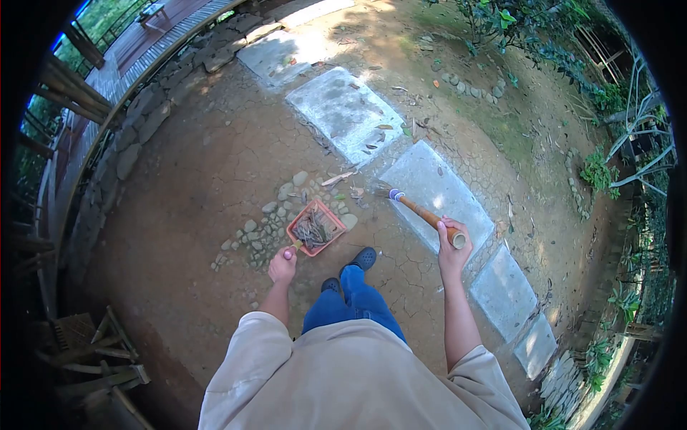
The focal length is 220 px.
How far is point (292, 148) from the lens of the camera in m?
1.435

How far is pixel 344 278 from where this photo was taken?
3.837 feet

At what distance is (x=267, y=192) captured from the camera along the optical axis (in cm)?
139.0

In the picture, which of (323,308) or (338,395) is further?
(323,308)

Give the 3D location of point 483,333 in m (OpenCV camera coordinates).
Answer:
(1.105, 0.913, 1.363)

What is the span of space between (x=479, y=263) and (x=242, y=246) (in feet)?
5.564

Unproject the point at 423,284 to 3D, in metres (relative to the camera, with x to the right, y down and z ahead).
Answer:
(0.525, 0.434, 1.398)

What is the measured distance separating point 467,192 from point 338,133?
1.037m

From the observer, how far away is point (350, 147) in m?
1.434

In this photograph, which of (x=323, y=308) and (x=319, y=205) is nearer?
(x=323, y=308)

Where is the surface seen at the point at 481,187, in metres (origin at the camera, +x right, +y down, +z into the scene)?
(1.079, -0.268, 1.520)

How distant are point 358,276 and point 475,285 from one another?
0.939 meters

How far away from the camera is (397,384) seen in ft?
0.857

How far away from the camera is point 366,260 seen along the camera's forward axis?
4.303 feet

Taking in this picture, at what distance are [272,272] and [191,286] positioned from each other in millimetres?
1184

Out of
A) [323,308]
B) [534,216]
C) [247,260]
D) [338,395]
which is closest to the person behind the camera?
[338,395]

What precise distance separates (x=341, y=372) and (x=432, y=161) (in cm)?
149.2

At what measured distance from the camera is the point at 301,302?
136.4cm

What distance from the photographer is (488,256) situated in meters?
1.446

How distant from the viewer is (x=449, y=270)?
1.346 feet

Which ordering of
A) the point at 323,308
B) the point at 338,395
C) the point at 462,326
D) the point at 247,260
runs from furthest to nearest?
1. the point at 247,260
2. the point at 323,308
3. the point at 462,326
4. the point at 338,395

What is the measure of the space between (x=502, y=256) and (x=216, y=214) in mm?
2189

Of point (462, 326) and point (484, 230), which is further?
point (484, 230)
